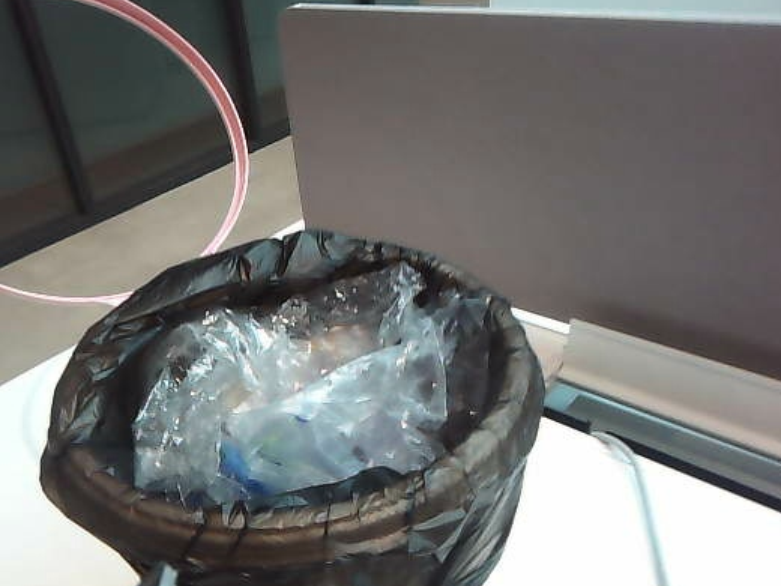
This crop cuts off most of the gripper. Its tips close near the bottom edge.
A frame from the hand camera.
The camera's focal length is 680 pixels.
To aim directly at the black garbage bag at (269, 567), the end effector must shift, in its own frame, down.
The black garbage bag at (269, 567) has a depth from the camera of 25.8 cm.
